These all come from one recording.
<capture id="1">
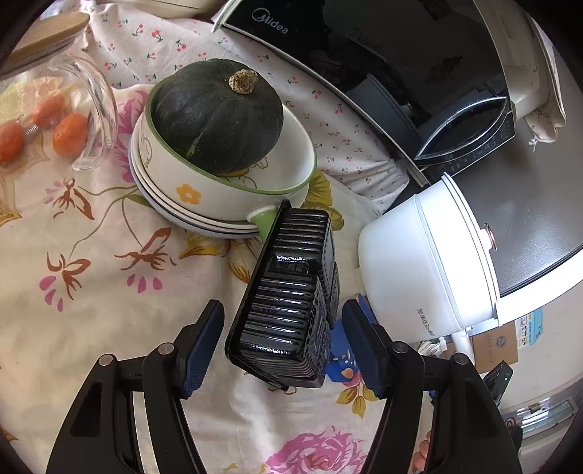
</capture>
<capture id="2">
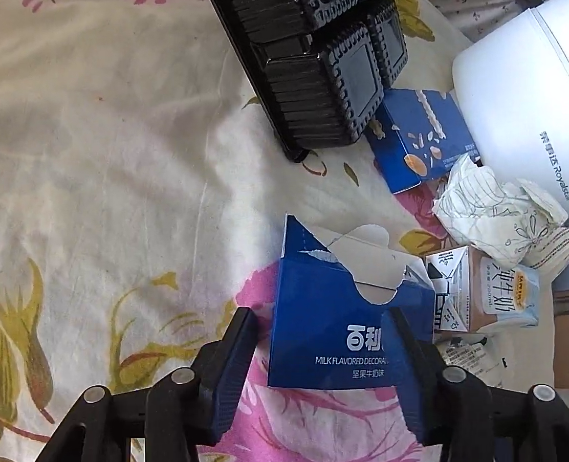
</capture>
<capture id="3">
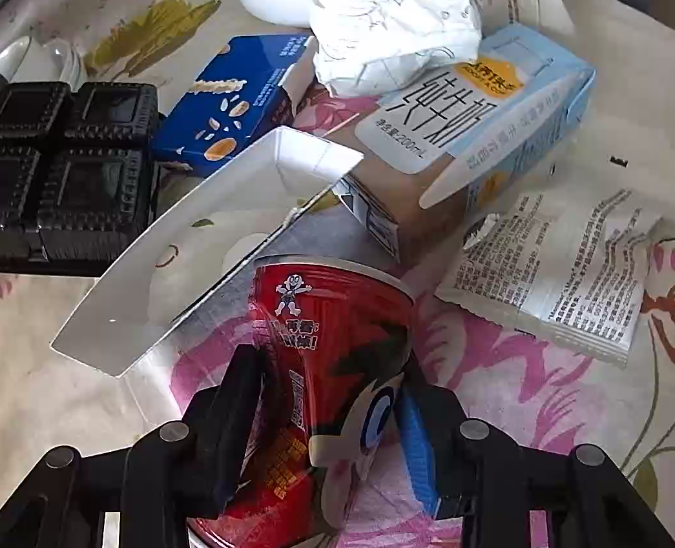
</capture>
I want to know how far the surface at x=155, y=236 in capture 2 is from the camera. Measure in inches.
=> About 5.0 in.
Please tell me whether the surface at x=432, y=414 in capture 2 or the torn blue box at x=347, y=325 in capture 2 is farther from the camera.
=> The torn blue box at x=347, y=325 in capture 2.
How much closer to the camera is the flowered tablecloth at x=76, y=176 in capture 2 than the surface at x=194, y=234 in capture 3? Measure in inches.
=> 2.6 in.
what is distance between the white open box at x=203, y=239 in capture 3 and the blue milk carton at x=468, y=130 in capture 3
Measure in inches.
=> About 4.8 in.
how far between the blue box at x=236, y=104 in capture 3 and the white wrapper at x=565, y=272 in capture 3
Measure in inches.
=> About 6.3 in.
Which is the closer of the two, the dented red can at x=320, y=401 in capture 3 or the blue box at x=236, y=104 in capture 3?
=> The dented red can.
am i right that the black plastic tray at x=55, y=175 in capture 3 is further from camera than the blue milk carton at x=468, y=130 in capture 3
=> Yes.
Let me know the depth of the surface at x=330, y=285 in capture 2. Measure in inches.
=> About 4.3 in.
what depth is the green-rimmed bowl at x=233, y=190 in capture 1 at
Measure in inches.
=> About 5.1 in.
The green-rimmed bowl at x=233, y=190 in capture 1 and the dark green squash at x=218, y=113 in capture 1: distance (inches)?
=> About 2.0 in.
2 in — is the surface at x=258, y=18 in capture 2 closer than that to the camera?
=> No.
